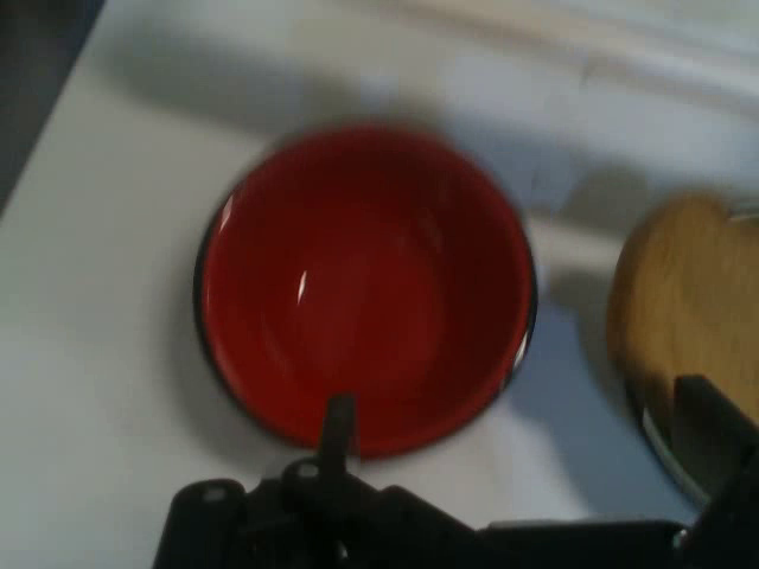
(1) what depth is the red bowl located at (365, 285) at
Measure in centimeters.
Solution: 37.6 centimeters
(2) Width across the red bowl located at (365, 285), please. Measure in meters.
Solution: 0.158 meters
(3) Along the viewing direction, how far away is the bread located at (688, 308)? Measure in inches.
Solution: 12.1 inches
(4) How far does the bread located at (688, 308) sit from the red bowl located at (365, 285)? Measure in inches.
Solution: 6.1 inches
